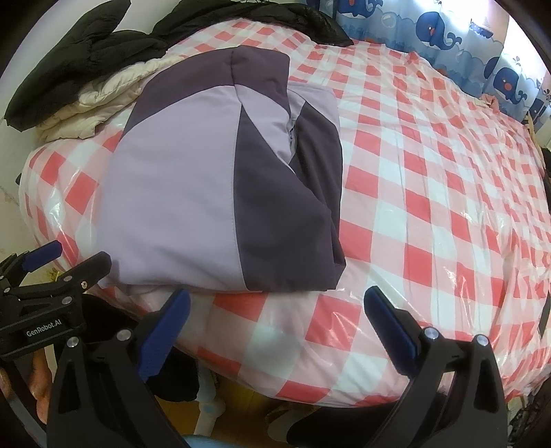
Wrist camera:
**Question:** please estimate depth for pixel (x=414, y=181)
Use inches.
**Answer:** 13.5

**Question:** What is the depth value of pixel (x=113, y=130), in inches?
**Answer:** 11.2

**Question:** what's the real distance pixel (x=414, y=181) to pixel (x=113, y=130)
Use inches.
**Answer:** 23.2

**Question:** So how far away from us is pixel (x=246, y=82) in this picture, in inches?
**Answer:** 7.7

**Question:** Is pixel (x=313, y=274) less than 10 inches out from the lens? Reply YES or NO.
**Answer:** YES

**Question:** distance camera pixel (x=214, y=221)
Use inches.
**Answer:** 6.6

